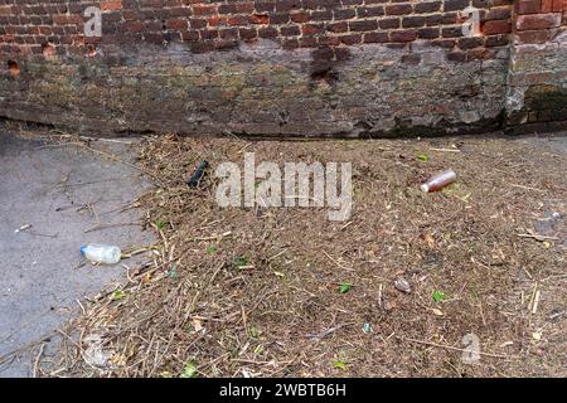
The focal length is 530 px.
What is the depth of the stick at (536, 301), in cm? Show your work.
Edge pixels: (539, 289), (532, 314)
True size ≈ 13.6 cm
Size in pixels = √((539 − 532)² + (314 − 289)²) = 26 px
Distance = focal length × true size / size in pixels = 530 × 13.6 / 26 = 277.2 cm
